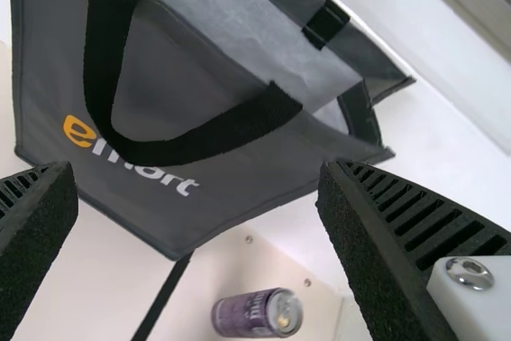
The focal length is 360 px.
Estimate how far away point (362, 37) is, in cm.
31.4
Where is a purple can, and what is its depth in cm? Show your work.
Position in the image: (265, 313)
Edge pixels: (256, 291), (256, 336)
Span in pixels = 336 - 291 = 45 px
Real span ≈ 5.5 cm
Depth = focal length × real span / span in pixels = 360 × 5.5 / 45 = 44.0 cm
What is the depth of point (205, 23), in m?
0.351
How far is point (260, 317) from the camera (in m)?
0.433
